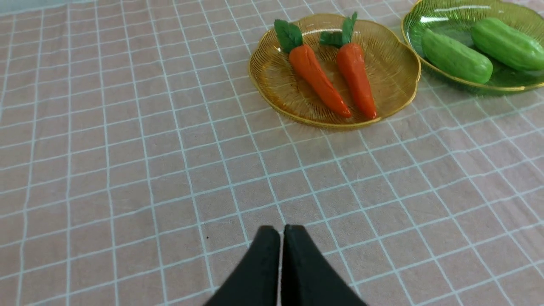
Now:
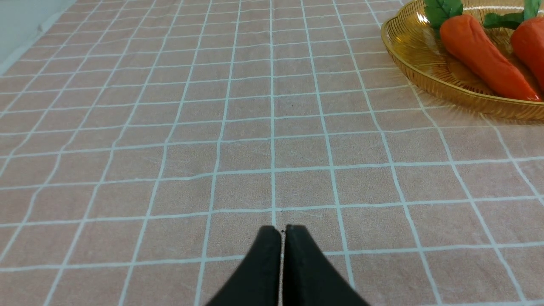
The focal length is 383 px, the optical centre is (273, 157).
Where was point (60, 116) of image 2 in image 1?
[6, 176]
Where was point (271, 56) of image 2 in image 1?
[168, 88]
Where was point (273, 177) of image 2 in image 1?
[194, 200]
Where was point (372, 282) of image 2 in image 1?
hidden
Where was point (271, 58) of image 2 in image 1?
[168, 90]
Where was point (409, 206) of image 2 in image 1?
[279, 204]
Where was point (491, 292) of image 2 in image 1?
[323, 247]
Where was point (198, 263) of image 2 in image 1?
[159, 270]
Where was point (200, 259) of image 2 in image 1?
[159, 267]
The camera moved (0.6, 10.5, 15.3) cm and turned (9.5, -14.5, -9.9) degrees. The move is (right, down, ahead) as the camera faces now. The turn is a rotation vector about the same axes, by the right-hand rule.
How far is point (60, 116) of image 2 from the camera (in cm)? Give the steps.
Same point in image 1: (6, 176)
Lens distortion: small
Without the rotation = (6, 176) rotated by (-9.5, 14.5, 9.9) degrees = (124, 201)
Disparity in y = 201 − 116 = 85 px
Pixels from centre = 201 − 157 = 44 px
Depth = (focal length × move down − pixels from centre × move ahead) / disparity = (383 × 10.5 − 44 × 15.3) / 85 = (4021.5 − 673.2) / 85 = 3348.3 / 85 = 39.4 cm
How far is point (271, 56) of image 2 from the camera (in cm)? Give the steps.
Same point in image 1: (168, 88)
Lens distortion: small
Without the rotation = (168, 88) rotated by (-9.5, 14.5, 9.9) degrees = (275, 145)
Disparity in y = 145 − 56 = 89 px
Pixels from centre = 145 − 157 = -12 px
Depth = (focal length × move down − pixels from centre × move ahead) / disparity = (383 × 10.5 − (-12) × 15.3) / 89 = (4021.5 − (-183.6)) / 89 = 4205.1 / 89 = 47.2 cm
